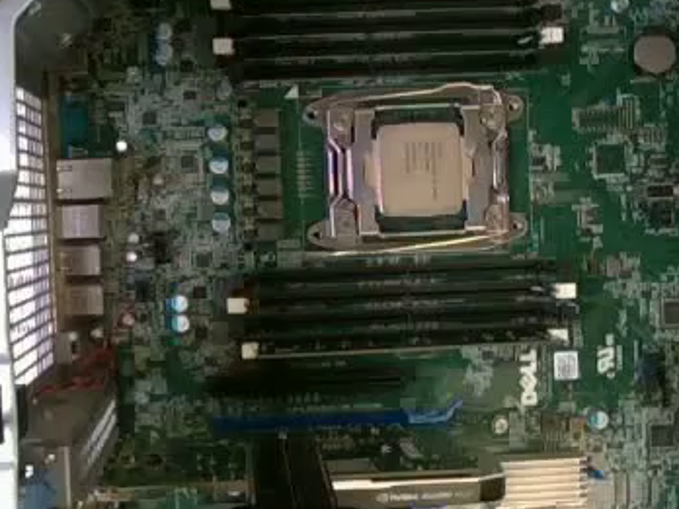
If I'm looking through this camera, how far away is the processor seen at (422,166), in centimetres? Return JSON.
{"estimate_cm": 35.0}
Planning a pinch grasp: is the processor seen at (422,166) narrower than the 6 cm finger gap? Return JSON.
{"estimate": true}
